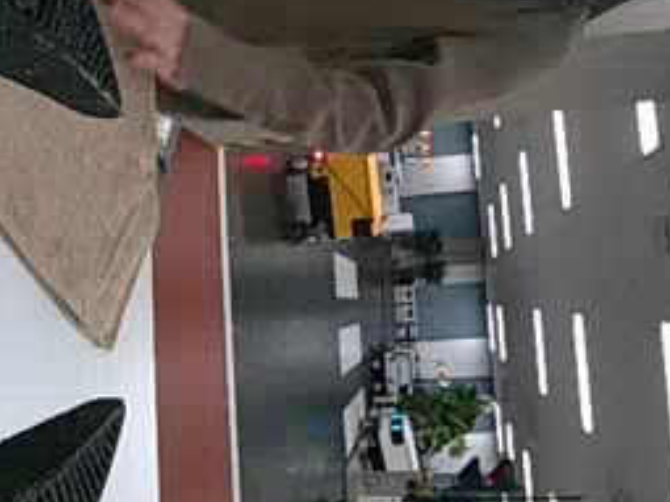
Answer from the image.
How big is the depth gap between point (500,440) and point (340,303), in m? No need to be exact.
Something like 3.3 m.
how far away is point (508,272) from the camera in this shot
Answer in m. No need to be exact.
I'd say 9.3 m.
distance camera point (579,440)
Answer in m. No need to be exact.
Roughly 6.6 m.
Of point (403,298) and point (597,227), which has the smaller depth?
That would be point (597,227).
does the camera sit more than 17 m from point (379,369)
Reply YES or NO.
NO
